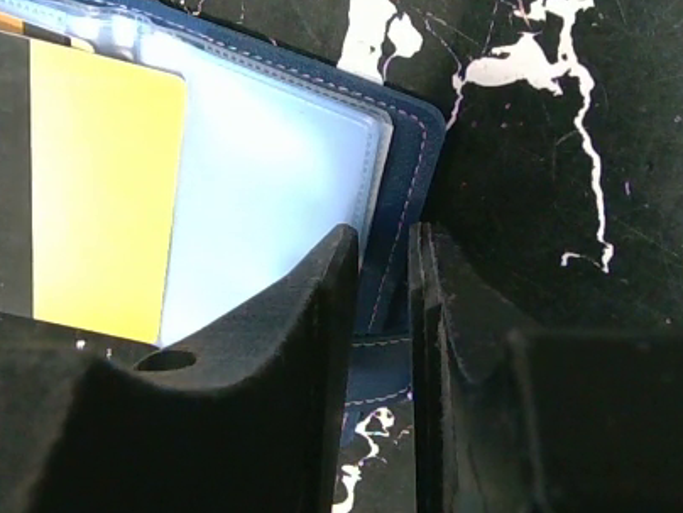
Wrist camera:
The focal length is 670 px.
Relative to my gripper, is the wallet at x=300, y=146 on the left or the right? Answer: left
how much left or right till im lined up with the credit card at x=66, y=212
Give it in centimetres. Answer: 8 centimetres to the left
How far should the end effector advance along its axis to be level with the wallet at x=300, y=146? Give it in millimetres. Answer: 14 millimetres
